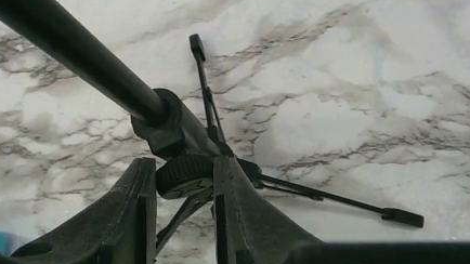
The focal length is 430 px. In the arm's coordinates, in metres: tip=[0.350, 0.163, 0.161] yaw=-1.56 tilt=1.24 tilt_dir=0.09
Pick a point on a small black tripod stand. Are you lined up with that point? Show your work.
Small black tripod stand: at (184, 175)
Going straight down, the gripper lands at: (188, 169)
Offset right in the image ≈ 0.001 m
Offset up in the image ≈ -0.004 m
Image right, in the arm's axes = (cos(yaw), sin(yaw)) = (cos(-1.56), sin(-1.56)) = (0.011, -1.000)
Image up, in the arm's axes = (-sin(yaw), cos(yaw)) = (1.000, 0.011)
Move = offset right · image right + offset up · image up = 0.001 · (0.011, -1.000) + (-0.004) · (1.000, 0.011) = (-0.004, -0.001) m
Goal = tip + move = (0.350, 0.163) + (-0.004, -0.001) = (0.346, 0.162) m
Length of the move = √((-0.004)² + (-0.001)²) = 0.004 m
Lined up (within 0.02 m)? 0.004 < 0.02, so yes
